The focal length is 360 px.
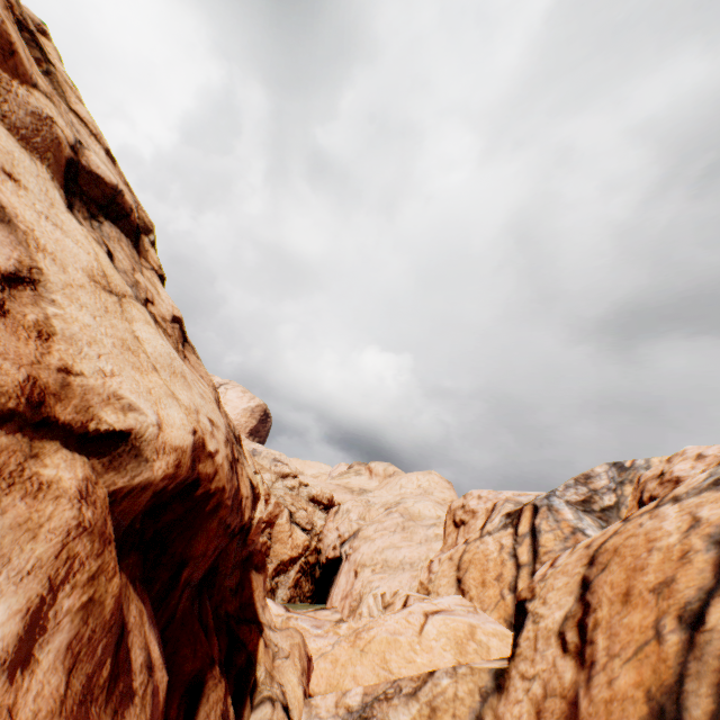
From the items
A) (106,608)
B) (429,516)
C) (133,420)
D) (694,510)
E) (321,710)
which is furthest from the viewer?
(429,516)

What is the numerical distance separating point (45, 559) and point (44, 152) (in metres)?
6.48

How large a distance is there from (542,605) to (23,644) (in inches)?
463

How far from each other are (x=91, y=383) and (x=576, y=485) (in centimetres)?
2219

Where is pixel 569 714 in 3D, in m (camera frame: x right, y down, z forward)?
(4.11, 6.96, 7.05)

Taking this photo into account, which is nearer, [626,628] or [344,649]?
[626,628]

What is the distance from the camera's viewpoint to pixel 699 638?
5.26 metres

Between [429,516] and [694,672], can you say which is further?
[429,516]

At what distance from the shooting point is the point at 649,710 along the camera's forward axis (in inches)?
211

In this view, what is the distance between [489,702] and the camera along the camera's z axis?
9.30m

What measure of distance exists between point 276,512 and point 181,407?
29.7 metres

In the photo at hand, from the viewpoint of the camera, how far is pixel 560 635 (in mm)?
8805

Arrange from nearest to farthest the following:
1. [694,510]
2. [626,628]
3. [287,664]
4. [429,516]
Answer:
[626,628]
[694,510]
[287,664]
[429,516]

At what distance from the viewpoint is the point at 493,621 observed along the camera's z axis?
54.1 feet

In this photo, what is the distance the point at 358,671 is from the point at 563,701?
10593 millimetres

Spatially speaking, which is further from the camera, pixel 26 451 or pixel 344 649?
pixel 344 649

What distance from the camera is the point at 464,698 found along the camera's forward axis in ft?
31.7

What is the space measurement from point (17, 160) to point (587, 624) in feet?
45.8

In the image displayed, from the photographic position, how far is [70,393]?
13.5ft

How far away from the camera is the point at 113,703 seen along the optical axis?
11.9 feet

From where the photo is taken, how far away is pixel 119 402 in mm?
4742

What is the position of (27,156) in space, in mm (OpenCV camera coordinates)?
(-5140, -3140, 5566)

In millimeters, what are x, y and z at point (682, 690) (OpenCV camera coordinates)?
(4508, 4618, 5035)
